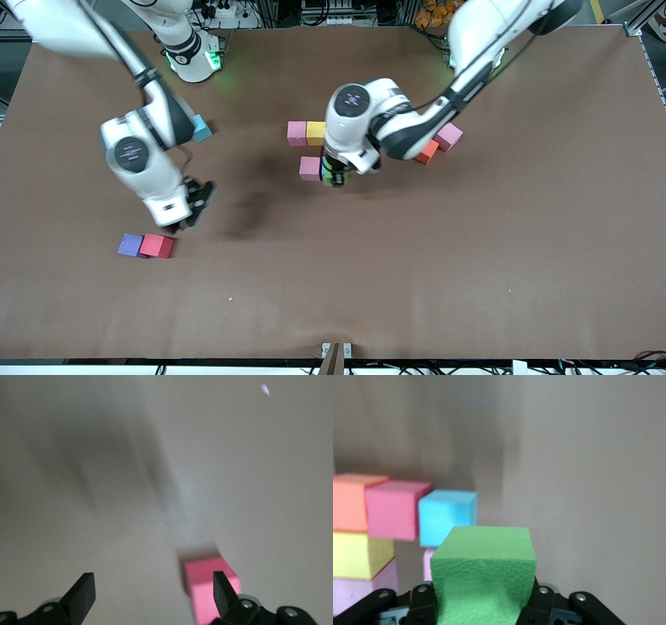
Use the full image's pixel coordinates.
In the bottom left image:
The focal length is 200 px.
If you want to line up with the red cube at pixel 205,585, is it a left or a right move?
right
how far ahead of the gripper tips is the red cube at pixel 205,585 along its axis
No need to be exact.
about 8cm
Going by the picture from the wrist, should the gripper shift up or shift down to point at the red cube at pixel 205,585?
down
